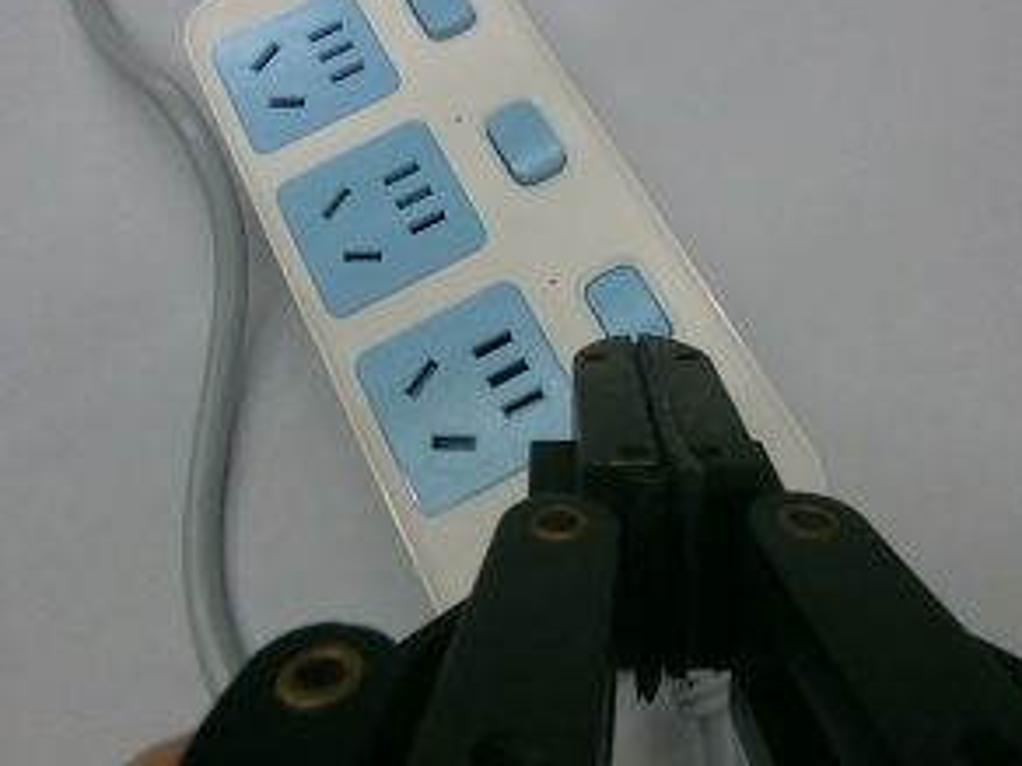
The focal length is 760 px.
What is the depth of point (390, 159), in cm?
15.6
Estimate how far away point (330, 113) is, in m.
0.16
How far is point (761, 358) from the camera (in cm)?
16.8
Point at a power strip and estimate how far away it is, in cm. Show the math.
Pixel: (477, 250)
Edge pixels: (314, 335), (638, 185)
Size in the image = sqrt((638 - 314)^2 + (335 - 185)^2) = 357 px
Actual size: about 7.0 cm
Depth = focal length * actual size / size in the image = 760 * 7.0 / 357 = 14.9 cm
